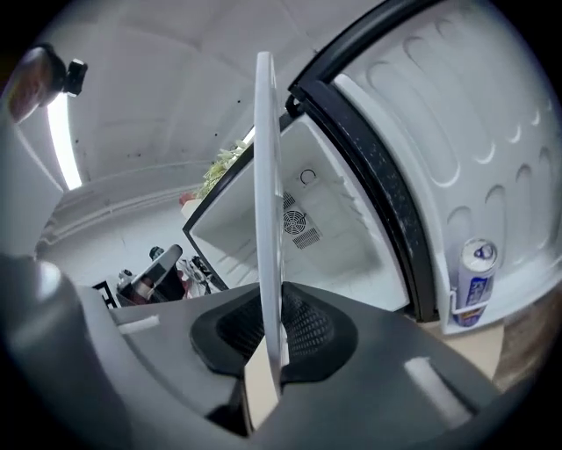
Measure how much further back the surface at [350, 166] is relative to the shelf @ [266, 210]. (in cm)
=> 9.8 cm
How far does the camera sit from the surface at [223, 112], in cm?
=> 280.6 cm
Compare the surface at [384, 228] with the surface at [335, 183]: which one is closer to the camera?
=> the surface at [384, 228]
The surface at [223, 112] is how far from the shelf @ [266, 210], in cm?
=> 432.8 cm
Tell me how far into the scene the surface at [176, 171] sits, measured from the camera. (in cm)
=> 314.7 cm
is the surface at [286, 258] nearer to camera compared to the surface at [379, 211]
=> no
Find the distance between the surface at [286, 258] and the surface at [379, 211]. (in cm)
=> 38.3 cm
